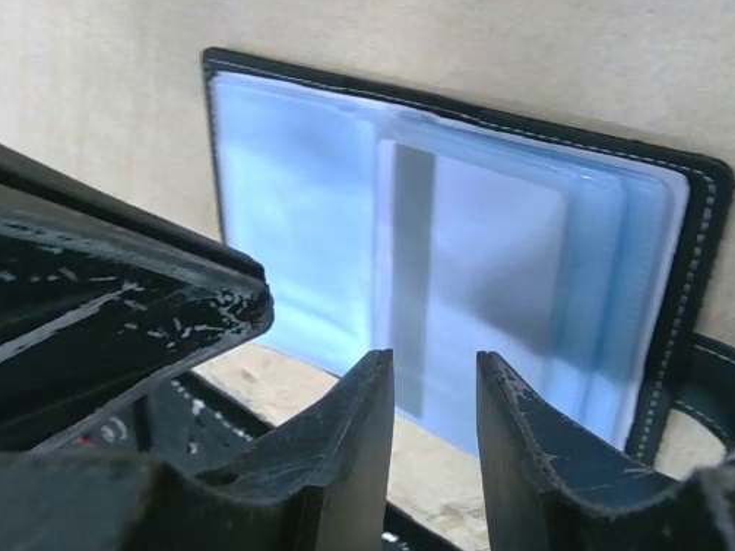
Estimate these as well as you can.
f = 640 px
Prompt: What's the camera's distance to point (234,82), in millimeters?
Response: Its depth is about 196 millimeters.

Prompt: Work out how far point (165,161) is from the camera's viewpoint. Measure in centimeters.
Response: 24.8 centimeters from the camera.

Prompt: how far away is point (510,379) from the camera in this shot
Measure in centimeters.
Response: 11.7 centimeters or so.

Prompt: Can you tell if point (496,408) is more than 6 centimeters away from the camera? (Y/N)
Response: Y

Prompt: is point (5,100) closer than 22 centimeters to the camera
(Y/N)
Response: N

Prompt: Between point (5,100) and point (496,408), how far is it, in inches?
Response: roughly 11.9 inches

